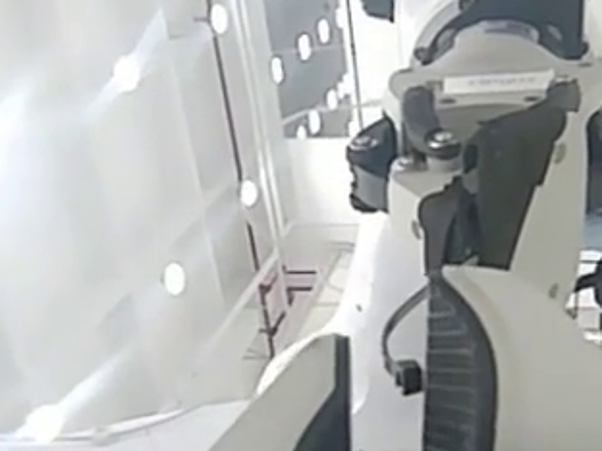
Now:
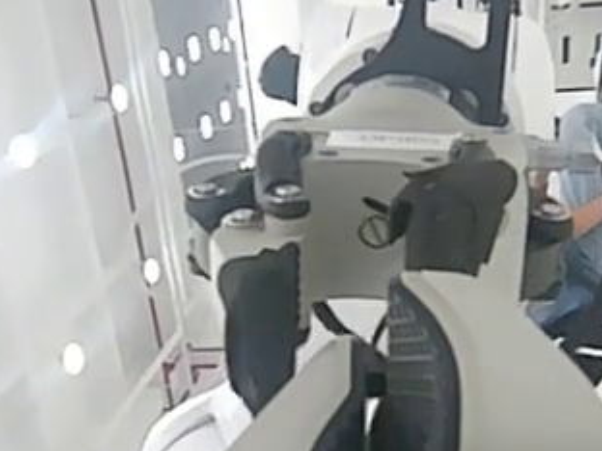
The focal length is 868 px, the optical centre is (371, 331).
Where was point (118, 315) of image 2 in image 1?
[217, 236]
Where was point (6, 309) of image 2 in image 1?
[111, 228]
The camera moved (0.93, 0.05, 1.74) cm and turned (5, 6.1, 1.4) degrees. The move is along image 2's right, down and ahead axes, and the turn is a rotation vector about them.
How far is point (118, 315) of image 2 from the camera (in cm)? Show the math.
Same point in image 1: (217, 236)
Lens distortion: small
Corrected for the turn = (217, 236) rotated by (-5, -6.1, -1.4) degrees = (119, 316)
Parallax in x = 119 - 118 = 1 px, too small to triangulate
Depth by eye ~ 655.6 cm
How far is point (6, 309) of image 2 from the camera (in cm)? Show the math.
Same point in image 1: (111, 228)
Lens distortion: small
Corrected for the turn = (111, 228) rotated by (-5, -6.1, -1.4) degrees = (7, 310)
Parallax in x = 7 - 6 = 1 px, too small to triangulate
Depth by eye ~ 532.1 cm
